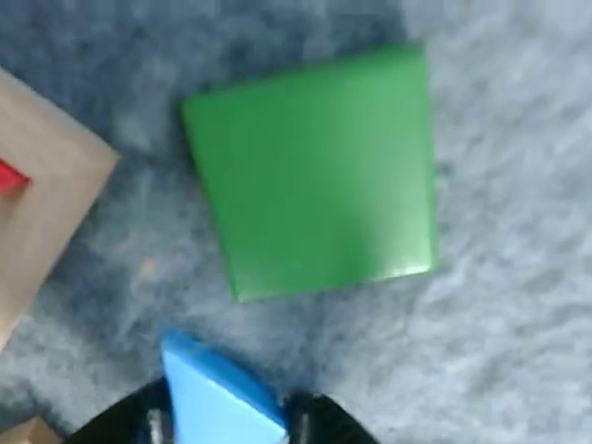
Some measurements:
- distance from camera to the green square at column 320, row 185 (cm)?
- 9 cm.
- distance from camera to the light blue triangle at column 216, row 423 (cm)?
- 11 cm.
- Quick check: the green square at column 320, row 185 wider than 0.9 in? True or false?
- true
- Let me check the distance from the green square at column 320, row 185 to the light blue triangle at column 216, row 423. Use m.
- About 0.05 m apart.
